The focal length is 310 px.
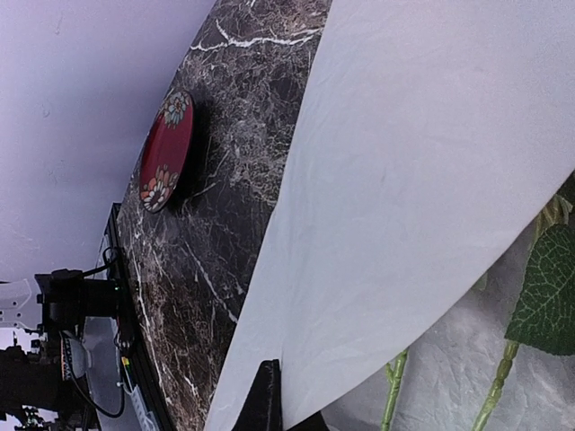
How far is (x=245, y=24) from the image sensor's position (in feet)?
1.008

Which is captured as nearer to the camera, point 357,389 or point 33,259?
point 357,389

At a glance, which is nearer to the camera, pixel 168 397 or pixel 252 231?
pixel 252 231

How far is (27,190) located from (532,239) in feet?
2.318

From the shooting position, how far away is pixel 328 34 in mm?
205

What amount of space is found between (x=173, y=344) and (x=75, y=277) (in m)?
0.200

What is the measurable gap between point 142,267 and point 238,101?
273mm

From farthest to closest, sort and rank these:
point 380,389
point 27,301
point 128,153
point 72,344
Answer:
point 72,344
point 128,153
point 27,301
point 380,389

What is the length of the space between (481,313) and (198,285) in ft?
0.806

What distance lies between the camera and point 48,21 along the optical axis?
0.314m

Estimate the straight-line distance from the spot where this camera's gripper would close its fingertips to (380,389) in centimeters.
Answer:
8.5

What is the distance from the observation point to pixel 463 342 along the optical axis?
4.69 inches

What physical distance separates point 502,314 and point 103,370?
2.365 ft

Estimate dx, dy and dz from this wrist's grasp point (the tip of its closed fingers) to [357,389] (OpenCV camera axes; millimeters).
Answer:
(44, 47, 59)

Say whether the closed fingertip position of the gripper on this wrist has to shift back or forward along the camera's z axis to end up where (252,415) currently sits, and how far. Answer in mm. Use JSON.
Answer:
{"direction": "back", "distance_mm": 31}

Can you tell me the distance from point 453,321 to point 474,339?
1.5cm

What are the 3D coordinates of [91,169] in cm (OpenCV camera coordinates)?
(-35.6, -8.9, 50.4)

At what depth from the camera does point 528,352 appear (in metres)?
0.095

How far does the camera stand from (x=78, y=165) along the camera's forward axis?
1.603ft

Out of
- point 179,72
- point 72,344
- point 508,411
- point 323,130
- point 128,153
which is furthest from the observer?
point 72,344

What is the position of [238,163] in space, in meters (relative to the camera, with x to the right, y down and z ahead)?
(-0.036, -0.046, 0.269)

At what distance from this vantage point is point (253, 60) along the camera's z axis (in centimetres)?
28.1

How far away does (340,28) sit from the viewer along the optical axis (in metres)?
0.198

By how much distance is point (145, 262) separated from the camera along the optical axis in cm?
39.9

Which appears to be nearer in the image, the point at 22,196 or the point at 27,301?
the point at 27,301

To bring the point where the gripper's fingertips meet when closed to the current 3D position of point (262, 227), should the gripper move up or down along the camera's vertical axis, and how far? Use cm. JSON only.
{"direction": "up", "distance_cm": 4.3}

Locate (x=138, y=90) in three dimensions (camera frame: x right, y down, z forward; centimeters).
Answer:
(-23.6, -21.2, 45.1)
